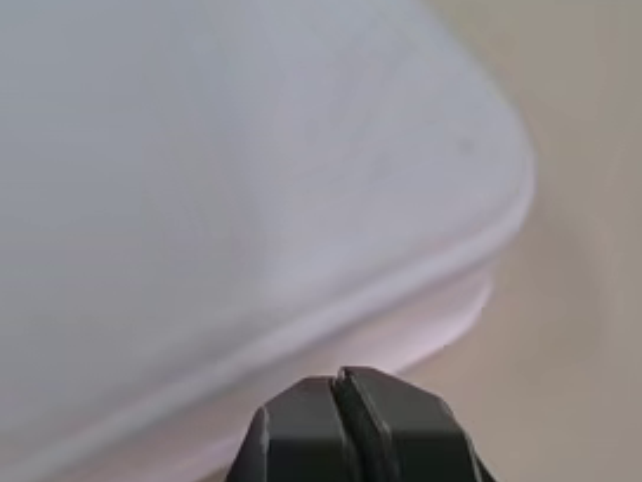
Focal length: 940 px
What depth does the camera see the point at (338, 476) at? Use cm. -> roughly 6.9 centimetres
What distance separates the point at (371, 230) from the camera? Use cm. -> roughly 10.5 centimetres
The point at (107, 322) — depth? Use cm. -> roughly 9.4 centimetres
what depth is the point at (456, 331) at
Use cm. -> roughly 12.2 centimetres
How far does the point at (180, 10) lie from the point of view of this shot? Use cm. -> roughly 12.4 centimetres
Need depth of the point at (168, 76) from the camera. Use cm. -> roughly 11.7 centimetres
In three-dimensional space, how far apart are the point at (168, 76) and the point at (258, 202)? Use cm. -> roughly 2.3 centimetres
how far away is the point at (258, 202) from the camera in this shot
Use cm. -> roughly 10.6 centimetres
